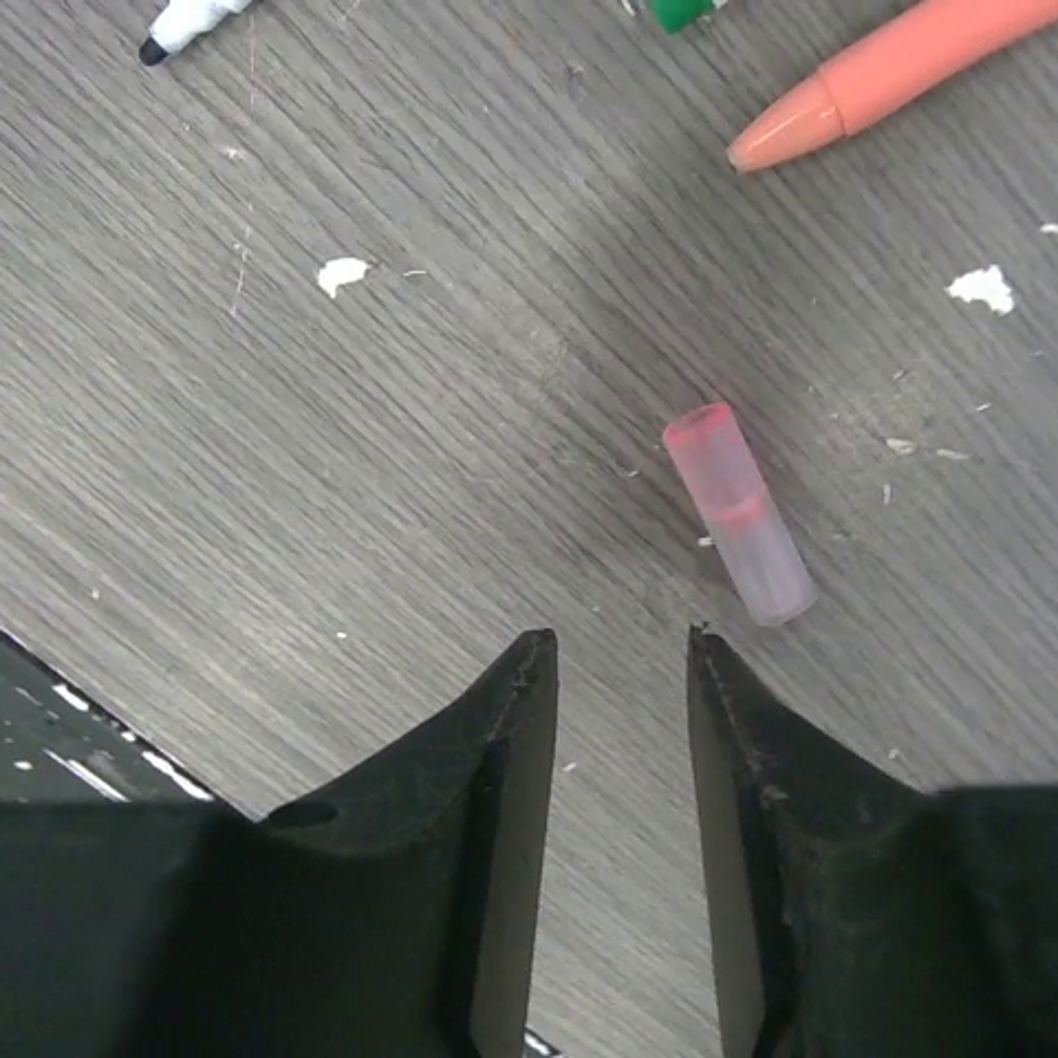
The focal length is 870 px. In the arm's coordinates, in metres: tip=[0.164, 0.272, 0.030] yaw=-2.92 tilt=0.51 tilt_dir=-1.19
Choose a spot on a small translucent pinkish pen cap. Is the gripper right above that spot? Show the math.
Small translucent pinkish pen cap: at (706, 441)
Spot straight below the gripper: (625, 594)
Offset right in the picture ≈ 0.015 m
Offset up in the picture ≈ 0.032 m
Picture right, in the arm's axes = (cos(yaw), sin(yaw)) = (cos(-2.92), sin(-2.92)) = (-0.976, -0.220)
Picture up, in the arm's axes = (-sin(yaw), cos(yaw)) = (0.220, -0.976)
Move = offset right · picture right + offset up · picture up = 0.015 · (-0.976, -0.220) + 0.032 · (0.220, -0.976) = (-0.008, -0.035) m
New position = tip + move = (0.164, 0.272) + (-0.008, -0.035) = (0.156, 0.237) m
Distance to move = √((-0.008)² + (-0.035)²) = 0.036 m
Lined up (within 0.02 m)? 0.036 ≥ 0.02, so no
